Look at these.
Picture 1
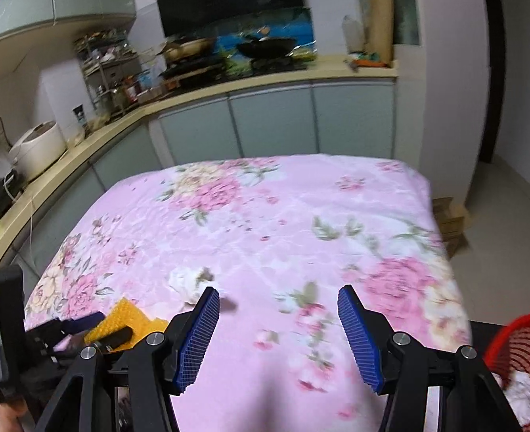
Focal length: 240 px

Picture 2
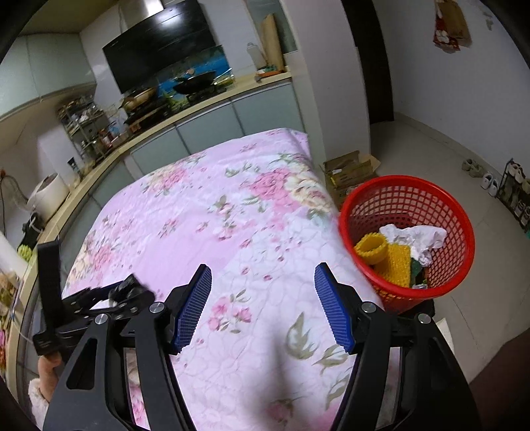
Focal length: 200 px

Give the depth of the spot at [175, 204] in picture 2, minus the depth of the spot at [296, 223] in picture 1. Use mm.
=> 96 mm
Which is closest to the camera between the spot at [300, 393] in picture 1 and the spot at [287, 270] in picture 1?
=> the spot at [300, 393] in picture 1
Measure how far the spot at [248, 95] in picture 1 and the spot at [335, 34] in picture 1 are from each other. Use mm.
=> 797 mm
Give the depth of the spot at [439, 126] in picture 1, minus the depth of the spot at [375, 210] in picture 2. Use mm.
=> 387 mm
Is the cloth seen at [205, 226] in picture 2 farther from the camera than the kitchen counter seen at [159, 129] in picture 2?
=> no
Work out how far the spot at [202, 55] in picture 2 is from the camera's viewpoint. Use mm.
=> 1191 mm
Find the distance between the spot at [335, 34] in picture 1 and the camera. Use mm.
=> 1153 mm
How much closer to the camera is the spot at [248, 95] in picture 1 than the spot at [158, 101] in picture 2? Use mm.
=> 148 mm
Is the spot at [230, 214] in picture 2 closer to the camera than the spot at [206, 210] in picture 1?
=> yes
